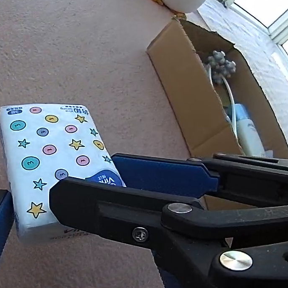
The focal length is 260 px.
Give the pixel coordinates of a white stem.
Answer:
(233, 103)

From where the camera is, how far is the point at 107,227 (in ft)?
0.264

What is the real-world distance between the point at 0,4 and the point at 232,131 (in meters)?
0.278

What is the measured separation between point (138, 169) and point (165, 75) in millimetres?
205

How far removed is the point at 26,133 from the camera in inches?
4.67

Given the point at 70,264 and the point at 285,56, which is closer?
the point at 70,264

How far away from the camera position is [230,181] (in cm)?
12.8

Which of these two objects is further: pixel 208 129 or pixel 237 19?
pixel 237 19

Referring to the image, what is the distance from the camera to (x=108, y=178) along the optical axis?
0.401 feet

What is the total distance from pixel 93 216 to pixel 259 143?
1.063ft

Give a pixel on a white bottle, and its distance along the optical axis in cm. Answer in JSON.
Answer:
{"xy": [247, 131], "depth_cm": 35.4}

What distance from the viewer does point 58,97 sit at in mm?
215

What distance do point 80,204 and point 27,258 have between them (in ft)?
0.300

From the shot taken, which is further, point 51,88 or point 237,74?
point 237,74

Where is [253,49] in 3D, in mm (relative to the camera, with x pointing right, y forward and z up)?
(414, 832, 322)

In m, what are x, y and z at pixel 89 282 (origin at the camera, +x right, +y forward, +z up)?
(-0.034, 0.164, -0.100)

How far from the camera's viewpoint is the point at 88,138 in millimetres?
133

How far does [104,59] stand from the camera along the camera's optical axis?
277 millimetres

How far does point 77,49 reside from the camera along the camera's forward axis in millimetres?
257
